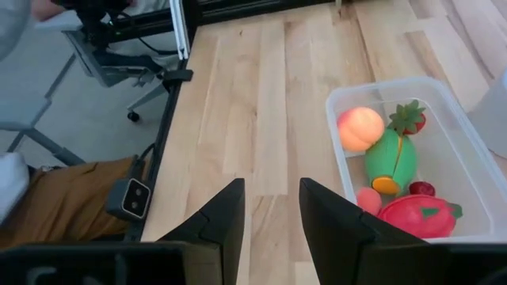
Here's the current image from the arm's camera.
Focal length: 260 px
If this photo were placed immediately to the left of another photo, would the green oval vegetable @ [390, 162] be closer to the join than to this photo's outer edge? yes
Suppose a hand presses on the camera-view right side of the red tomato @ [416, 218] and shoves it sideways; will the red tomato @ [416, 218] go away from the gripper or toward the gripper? toward the gripper
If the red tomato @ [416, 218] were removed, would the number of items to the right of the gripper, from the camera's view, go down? yes
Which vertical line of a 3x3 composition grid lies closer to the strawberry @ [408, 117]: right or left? right
